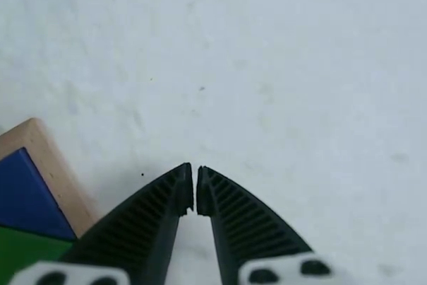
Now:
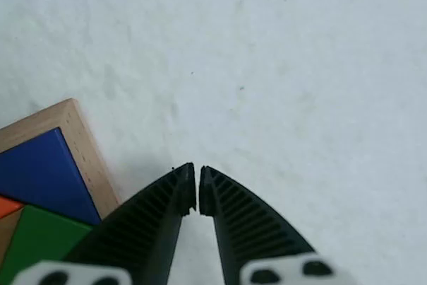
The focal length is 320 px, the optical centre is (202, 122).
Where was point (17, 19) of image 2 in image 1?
out of view
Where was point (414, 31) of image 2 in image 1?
[365, 13]
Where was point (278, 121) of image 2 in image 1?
[241, 117]
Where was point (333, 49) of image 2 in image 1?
[287, 40]
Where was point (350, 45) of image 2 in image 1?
[303, 35]
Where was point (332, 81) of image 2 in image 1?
[290, 72]
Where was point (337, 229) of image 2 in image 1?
[310, 216]
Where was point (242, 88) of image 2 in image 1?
[201, 88]
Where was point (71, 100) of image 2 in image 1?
[33, 119]
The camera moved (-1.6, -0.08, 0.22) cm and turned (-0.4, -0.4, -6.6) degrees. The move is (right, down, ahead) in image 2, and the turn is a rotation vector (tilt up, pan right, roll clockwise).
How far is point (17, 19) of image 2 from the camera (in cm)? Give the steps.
Match in image 1: out of view, so can't triangulate
Depth ≈ 14.7 cm
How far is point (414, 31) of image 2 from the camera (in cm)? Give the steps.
Match in image 1: (365, 13)
Lens distortion: small
Without the rotation = (365, 13) rotated by (0.4, 0.4, 6.6) degrees = (380, 30)
Shift in x = 380 − 414 = -34 px
Pixels from centre = 380 − 202 = 178 px
Depth = (focal length × move right − pixels from centre × move ahead) ÷ shift = (320 × (-1.6) − 178 × 0.22) ÷ (-34) = (-512 − 39.16) ÷ (-34) = -551.16 ÷ (-34) = 16.2 cm
